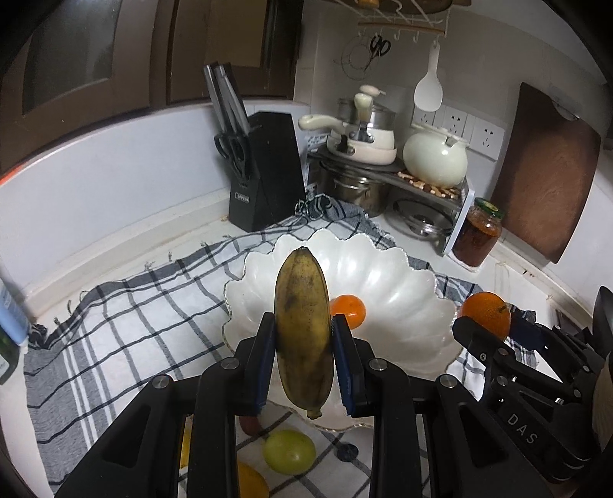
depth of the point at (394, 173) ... 48.0 cm
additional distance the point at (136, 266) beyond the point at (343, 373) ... 27.7 cm
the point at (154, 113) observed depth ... 29.9 cm
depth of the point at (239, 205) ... 45.3 cm
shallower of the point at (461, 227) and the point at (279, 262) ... the point at (279, 262)
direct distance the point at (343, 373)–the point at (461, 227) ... 46.3 cm
